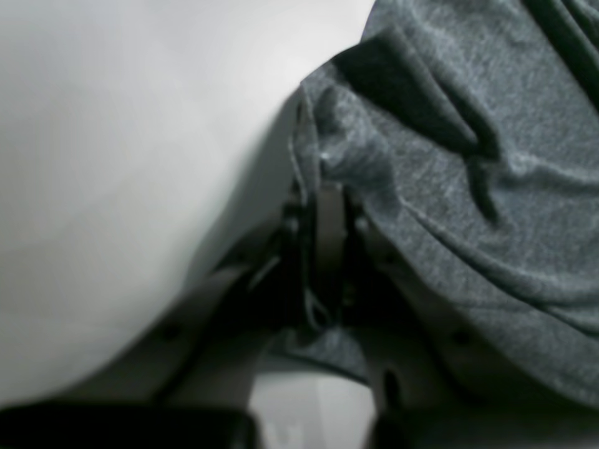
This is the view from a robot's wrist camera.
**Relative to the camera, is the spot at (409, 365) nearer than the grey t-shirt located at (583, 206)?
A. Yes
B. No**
A.

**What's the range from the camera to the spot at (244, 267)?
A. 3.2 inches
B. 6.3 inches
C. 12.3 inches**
A.

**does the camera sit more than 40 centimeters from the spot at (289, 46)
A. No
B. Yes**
A.

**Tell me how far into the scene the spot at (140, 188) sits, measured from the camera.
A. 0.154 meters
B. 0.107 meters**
A.

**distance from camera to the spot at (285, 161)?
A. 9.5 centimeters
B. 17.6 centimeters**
B.

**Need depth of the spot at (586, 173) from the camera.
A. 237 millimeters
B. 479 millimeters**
A.

